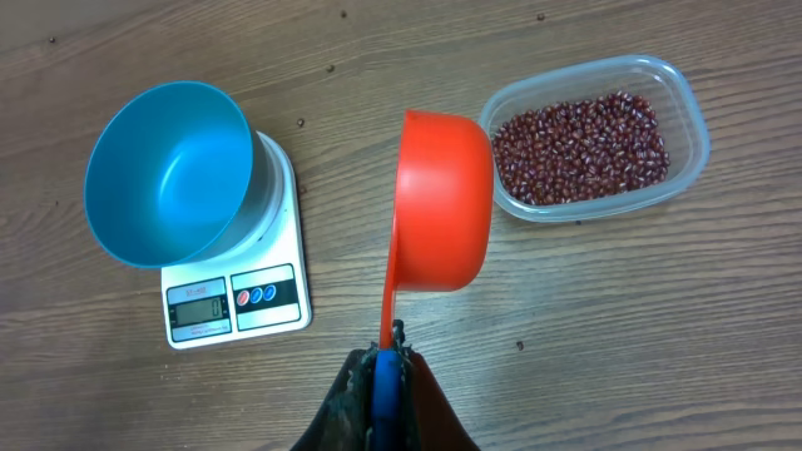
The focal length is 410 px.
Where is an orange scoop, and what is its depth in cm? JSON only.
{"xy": [444, 179], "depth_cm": 11.1}
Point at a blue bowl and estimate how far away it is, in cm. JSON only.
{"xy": [171, 162], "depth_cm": 41.5}
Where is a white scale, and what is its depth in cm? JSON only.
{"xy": [234, 295], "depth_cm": 39.8}
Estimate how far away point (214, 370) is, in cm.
40.5
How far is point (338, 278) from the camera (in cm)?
40.0
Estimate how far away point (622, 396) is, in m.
0.328
